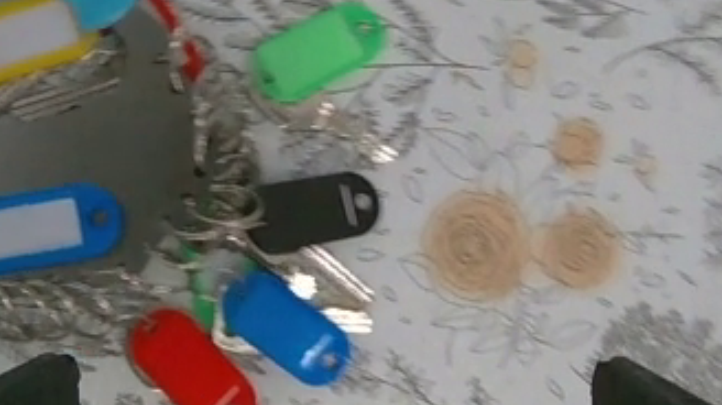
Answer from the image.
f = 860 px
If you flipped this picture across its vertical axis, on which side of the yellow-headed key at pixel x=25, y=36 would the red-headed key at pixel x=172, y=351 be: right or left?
Left
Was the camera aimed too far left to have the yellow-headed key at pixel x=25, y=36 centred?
No
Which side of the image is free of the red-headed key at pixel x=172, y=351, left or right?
Right
